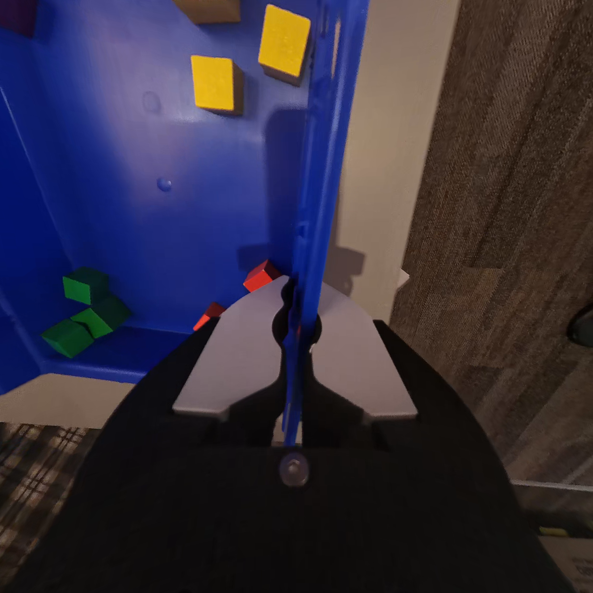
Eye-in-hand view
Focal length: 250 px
Question: Guess how far the purple cube near 16,13 is from the lens.
A) 6cm
B) 13cm
Answer: B

Question: Guess how far point 529,460 is from the lens.
A) 36cm
B) 74cm
C) 151cm
Answer: C

Question: Guess how far point 311,205 is from the lens.
A) 2cm
B) 3cm
C) 6cm
D) 9cm
Answer: D

Question: Guess how far point 419,0 is from the lens.
A) 6cm
B) 3cm
C) 12cm
Answer: C

Question: Guess how far point 204,64 is from the lens.
A) 25cm
B) 53cm
C) 12cm
D) 6cm
Answer: C

Question: Guess how far point 575,149 is from the lens.
A) 144cm
B) 74cm
C) 281cm
Answer: B

Question: Point 222,146 and point 104,337: how much farther off is the second one?
A) 10cm
B) 6cm
Answer: B

